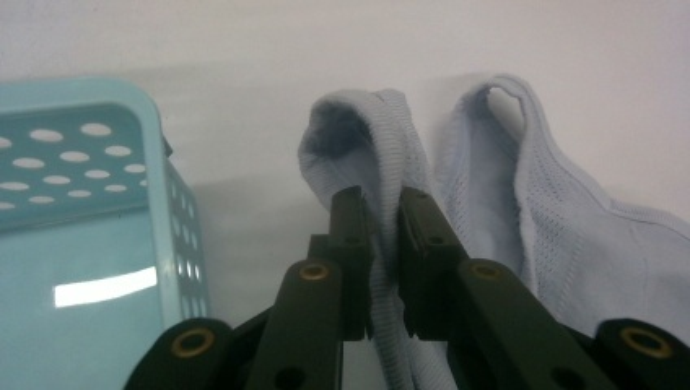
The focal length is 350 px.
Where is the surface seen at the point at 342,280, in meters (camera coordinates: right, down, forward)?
(-0.001, 0.017, 0.070)

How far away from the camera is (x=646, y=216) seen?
212 millimetres

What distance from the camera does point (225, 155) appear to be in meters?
0.198

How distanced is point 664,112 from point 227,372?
342 mm

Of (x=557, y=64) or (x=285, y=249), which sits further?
(x=557, y=64)

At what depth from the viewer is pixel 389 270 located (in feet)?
0.311

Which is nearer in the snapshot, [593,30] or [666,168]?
[666,168]

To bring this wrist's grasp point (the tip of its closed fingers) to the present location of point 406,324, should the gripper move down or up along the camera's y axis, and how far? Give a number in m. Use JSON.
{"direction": "down", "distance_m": 0.023}

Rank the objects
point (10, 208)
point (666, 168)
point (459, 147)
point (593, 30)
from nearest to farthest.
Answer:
point (10, 208) < point (459, 147) < point (666, 168) < point (593, 30)

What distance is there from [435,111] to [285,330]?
200 mm

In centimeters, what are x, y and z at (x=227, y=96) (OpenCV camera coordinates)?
(-7.0, -5.8, 20.8)

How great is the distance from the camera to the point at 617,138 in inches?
9.71

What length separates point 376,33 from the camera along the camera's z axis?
0.239 meters

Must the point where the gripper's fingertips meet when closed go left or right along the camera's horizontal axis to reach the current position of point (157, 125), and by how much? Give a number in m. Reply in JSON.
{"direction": "left", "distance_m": 0.067}

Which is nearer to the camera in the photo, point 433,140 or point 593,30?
point 433,140

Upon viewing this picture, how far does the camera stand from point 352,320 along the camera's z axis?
78 millimetres

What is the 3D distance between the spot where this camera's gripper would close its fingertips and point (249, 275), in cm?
9.6

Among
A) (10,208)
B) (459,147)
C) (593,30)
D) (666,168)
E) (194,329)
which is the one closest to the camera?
(194,329)

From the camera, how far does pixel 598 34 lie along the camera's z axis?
0.274 m

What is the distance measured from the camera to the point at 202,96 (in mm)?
206

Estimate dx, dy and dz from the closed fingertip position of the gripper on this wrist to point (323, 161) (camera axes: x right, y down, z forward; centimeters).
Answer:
(-1.8, -2.0, 2.1)

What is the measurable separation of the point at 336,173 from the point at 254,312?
0.090 metres

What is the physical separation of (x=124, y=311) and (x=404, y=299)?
146 mm

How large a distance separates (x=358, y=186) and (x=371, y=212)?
1.3 centimetres

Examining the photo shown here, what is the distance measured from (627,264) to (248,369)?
227 mm

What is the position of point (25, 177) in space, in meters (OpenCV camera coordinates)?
(-0.122, -0.007, 0.134)

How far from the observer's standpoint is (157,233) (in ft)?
0.324
